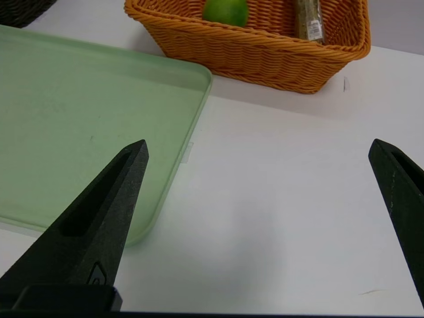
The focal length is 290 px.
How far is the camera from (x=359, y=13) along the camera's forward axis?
360 millimetres

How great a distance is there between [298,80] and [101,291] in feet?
1.189

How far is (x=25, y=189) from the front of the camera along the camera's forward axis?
0.951 feet

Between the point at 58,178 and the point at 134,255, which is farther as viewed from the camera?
the point at 58,178

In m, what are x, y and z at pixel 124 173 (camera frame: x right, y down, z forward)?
(-0.031, 0.005, 0.105)

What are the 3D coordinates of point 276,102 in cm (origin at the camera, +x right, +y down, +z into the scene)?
(8.8, -7.6, 38.6)

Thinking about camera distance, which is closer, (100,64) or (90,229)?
(90,229)

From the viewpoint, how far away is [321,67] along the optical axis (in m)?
0.336

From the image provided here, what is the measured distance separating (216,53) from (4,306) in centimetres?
35.2

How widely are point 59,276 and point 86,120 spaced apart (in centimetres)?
31.2

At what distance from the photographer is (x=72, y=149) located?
32.2 cm

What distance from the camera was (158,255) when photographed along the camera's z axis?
0.252m

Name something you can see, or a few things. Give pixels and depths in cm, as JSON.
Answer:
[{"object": "orange basket", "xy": [257, 48], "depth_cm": 33.7}]

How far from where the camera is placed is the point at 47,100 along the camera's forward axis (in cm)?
37.0

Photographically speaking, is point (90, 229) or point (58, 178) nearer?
point (90, 229)

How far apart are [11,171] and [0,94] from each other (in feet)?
0.426

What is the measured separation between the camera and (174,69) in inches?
16.17

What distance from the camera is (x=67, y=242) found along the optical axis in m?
0.077
